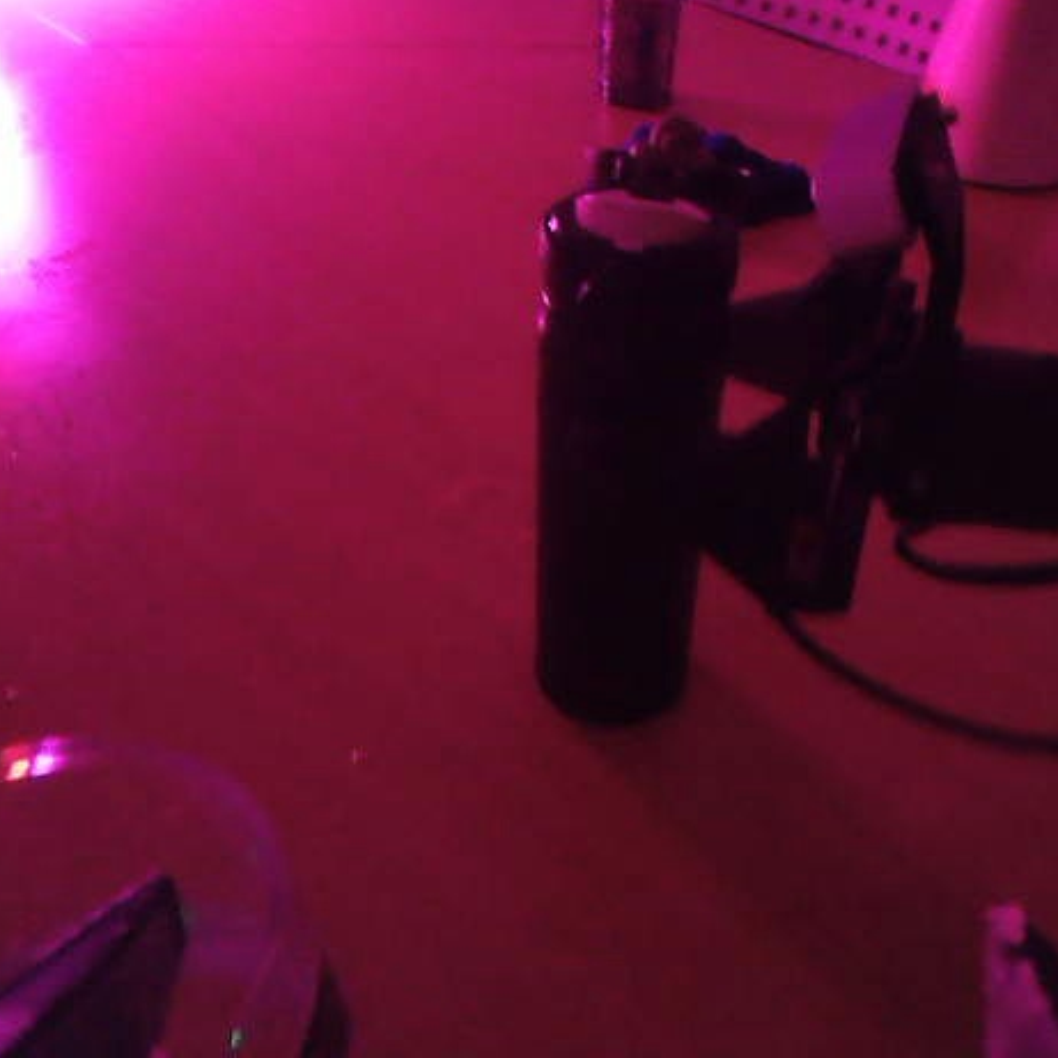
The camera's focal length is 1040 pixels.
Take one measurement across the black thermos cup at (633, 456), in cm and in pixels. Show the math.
Real size ≈ 5.7 cm
Opposite edges: (541, 454), (703, 459)
Apparent size = √((703 - 541)² + (459 - 454)²) = 162 px
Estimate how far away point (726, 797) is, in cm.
40.7
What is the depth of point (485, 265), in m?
0.751
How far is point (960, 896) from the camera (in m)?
0.381
